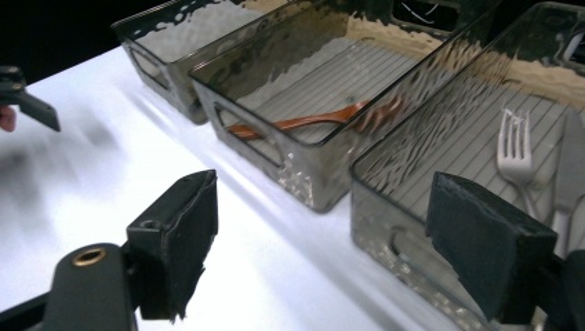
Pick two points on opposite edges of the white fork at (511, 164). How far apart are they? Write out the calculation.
Actual size ~ 2.5 cm
Edge pixels: (499, 166), (532, 163)
Apparent size = sqrt((532 - 499)**2 + (166 - 163)**2) = 33 px
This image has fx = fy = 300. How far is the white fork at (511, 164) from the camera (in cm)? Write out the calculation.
Depth = focal length * actual size / apparent size = 300 * 2.5 / 33 = 22.7 cm
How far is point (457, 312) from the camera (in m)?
0.159
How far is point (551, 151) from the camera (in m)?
0.241
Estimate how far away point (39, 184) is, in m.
0.306
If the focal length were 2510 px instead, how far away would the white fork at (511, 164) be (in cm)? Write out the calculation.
Depth = focal length * actual size / apparent size = 2510 * 2.5 / 33 = 190.2 cm
